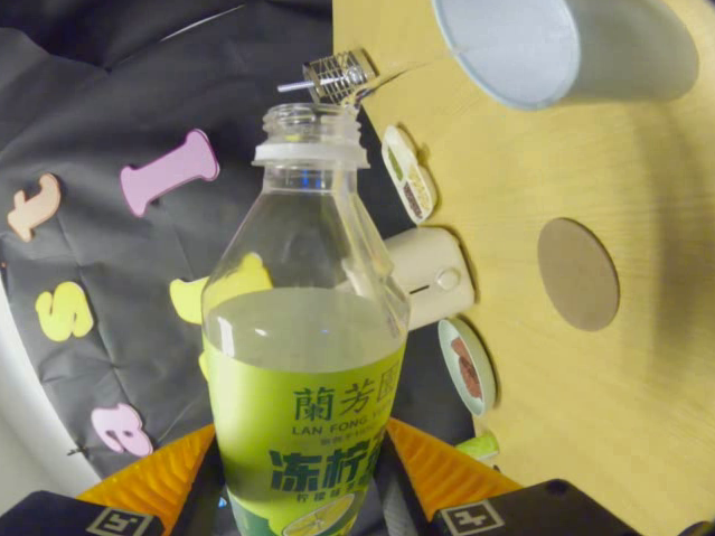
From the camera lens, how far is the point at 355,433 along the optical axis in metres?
0.091

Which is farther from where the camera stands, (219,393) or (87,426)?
(87,426)

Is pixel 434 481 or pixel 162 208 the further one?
pixel 162 208

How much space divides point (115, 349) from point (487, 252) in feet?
3.266

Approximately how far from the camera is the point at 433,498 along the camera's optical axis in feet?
0.257

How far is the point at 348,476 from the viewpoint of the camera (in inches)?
3.74

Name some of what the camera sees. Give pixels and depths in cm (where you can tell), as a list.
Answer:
- table [671,402]
- pale juice [303,323]: 8.2 cm
- white cup [560,21]
- round brown coaster [579,273]: 26.3 cm

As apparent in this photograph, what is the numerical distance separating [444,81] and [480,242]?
26.3 centimetres

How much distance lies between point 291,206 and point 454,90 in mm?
341

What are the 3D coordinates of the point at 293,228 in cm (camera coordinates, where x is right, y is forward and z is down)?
(-1.6, 8.8, -1.1)

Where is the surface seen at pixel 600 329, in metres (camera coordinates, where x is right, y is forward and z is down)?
(0.208, 0.247, 0.056)

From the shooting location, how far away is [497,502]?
0.066 metres

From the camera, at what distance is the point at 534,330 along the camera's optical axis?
414 mm

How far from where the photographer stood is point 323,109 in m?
0.088

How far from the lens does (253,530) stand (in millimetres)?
98

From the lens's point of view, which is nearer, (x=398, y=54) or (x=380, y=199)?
(x=398, y=54)

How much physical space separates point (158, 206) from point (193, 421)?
705 mm

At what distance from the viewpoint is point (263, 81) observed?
759 millimetres
